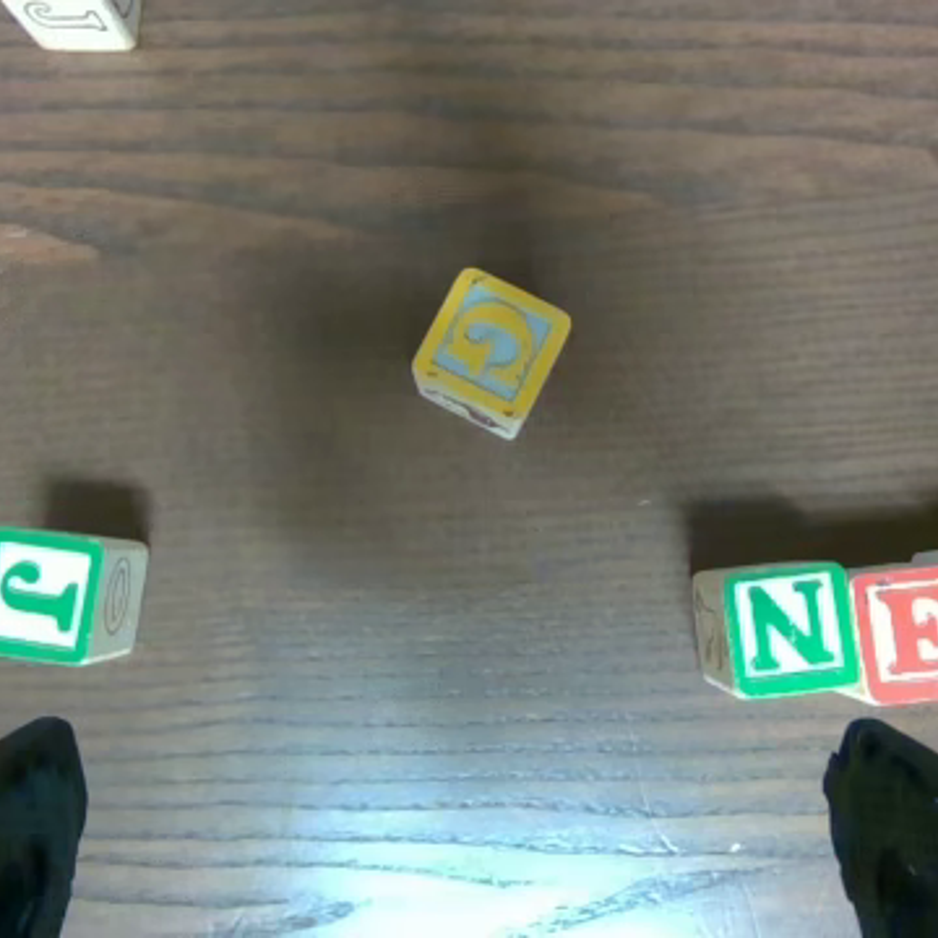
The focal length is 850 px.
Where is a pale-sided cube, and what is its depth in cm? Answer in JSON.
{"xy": [58, 584], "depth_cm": 20.2}
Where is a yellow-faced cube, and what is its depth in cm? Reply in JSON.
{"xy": [498, 334], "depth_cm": 20.5}
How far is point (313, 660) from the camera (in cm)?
22.9
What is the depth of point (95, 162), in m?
0.245
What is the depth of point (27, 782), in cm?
8.4
